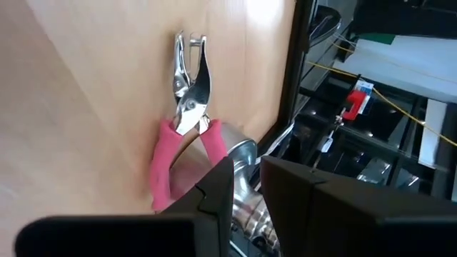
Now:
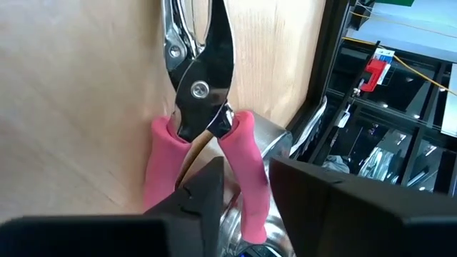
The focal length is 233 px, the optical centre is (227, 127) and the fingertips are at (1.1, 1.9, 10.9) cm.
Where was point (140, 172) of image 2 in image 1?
[149, 153]
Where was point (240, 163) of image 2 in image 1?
[213, 153]
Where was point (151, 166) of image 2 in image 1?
[158, 148]
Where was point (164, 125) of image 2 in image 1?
[168, 123]
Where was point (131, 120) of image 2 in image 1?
[149, 120]
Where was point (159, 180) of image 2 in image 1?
[161, 158]
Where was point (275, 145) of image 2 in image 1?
[239, 147]
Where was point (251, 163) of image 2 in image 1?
[219, 153]
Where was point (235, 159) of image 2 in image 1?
[209, 149]
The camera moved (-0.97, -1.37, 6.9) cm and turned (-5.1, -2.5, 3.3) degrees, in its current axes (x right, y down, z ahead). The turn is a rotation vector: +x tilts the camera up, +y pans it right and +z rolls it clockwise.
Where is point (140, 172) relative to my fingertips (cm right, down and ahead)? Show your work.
In image 1: (149, 153)
Lens distortion: small
Corrected for the turn = (149, 153) rotated by (5.1, 2.5, -3.3) degrees = (162, 136)
Parallax in y = 136 − 172 = -36 px
Pixels from centre = 136 − 127 = 9 px
Depth = (focal length × move down − pixels from centre × move ahead) / parallax = (233 × (-1.37) − 9 × 6.9) / (-36) = (-319.21 − 62.1) / (-36) = -381.31 / (-36) = 10.6 cm
Right of the camera = (x − centre x) × depth / focal length = (140 − 227) × 10.6 / 233 = -4.0 cm
Down from the camera = (y − centre y) × depth / focal length = (172 − 127) × 10.6 / 233 = 2.0 cm
Offset = (right, down, depth) − fingertips = (-4.0, 2.0, 10.6) − (1.1, 1.9, 10.9) = (-5.1, 0.1, -0.3) cm
Is that point where the fingertips would close? no
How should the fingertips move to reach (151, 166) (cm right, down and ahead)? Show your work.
In image 1: (158, 148)
Lens distortion: small
Corrected for the turn = (158, 148) rotated by (5.1, 2.5, -3.3) degrees = (170, 131)
Parallax in y = 131 − 166 = -35 px
Pixels from centre = 131 − 127 = 4 px
Depth = (focal length × move down − pixels from centre × move ahead) / parallax = (233 × (-1.37) − 4 × 6.9) / (-35) = (-319.21 − 27.6) / (-35) = -346.81 / (-35) = 9.9 cm
Right of the camera = (x − centre x) × depth / focal length = (151 − 227) × 9.9 / 233 = -3.2 cm
Down from the camera = (y − centre y) × depth / focal length = (166 − 127) × 9.9 / 233 = 1.7 cm
Offset = (right, down, depth) − fingertips = (-3.2, 1.7, 9.9) − (1.1, 1.9, 10.9) = (-4.3, -0.2, -1.0) cm
Is that point where the fingertips would close? maybe
